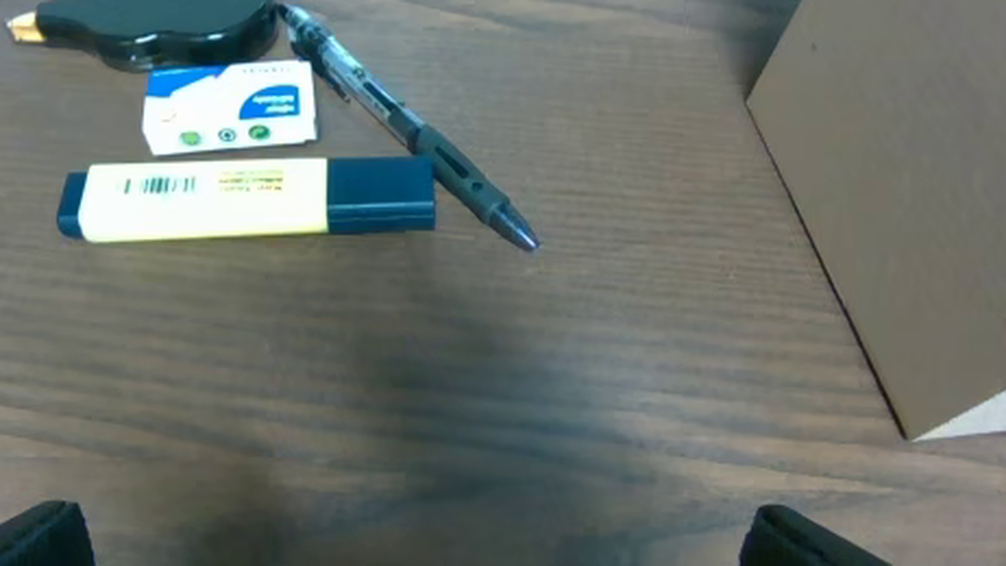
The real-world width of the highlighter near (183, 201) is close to 0.025 metres.
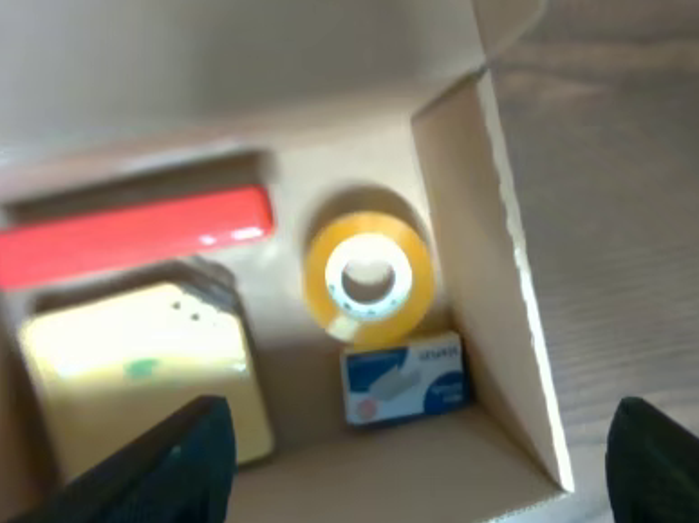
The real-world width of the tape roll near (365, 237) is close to 0.054 metres.
